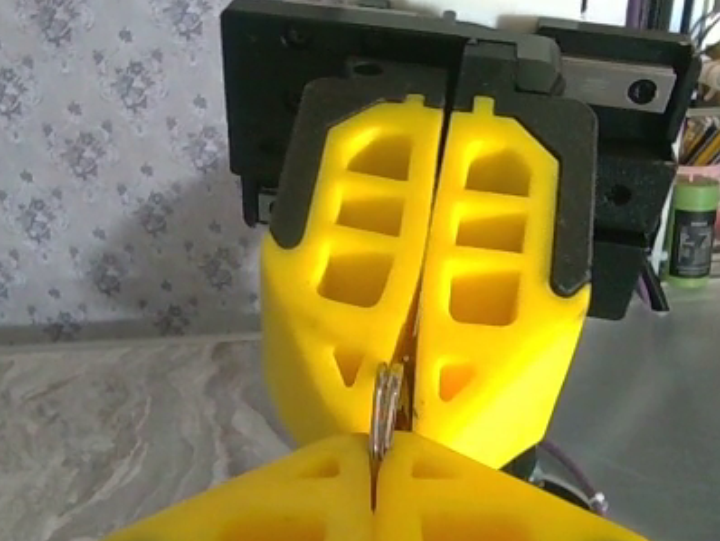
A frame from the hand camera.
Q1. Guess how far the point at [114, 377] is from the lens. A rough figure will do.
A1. About 25 inches.

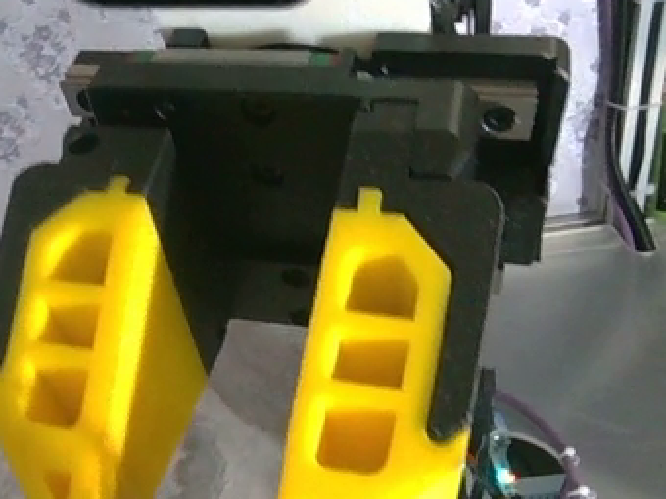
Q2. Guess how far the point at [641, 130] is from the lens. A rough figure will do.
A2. About 28 inches.

